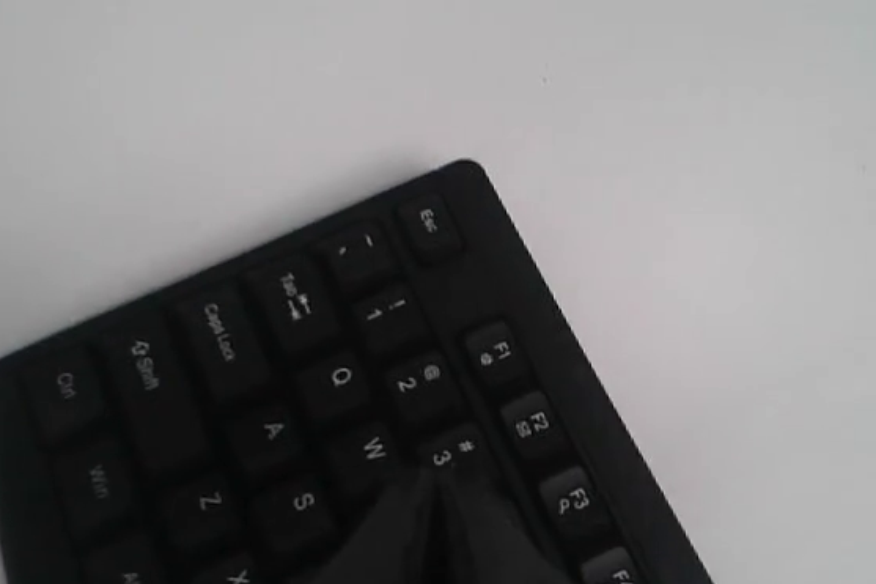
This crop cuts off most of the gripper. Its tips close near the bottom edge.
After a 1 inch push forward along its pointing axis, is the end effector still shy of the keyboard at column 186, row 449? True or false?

True.

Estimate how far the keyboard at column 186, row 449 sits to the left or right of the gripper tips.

Left 2 inches.

